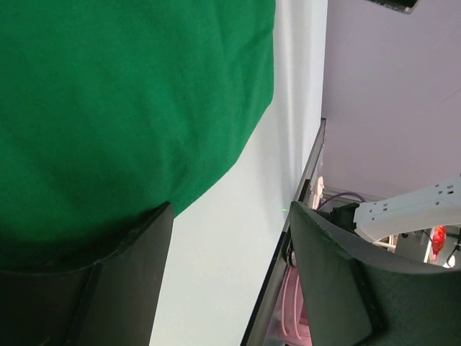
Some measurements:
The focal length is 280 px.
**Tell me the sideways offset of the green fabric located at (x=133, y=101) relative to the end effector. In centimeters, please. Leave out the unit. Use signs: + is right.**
-4

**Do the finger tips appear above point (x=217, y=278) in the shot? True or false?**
True

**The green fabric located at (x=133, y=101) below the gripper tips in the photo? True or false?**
False

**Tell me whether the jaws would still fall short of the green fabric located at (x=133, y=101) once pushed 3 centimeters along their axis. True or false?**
False

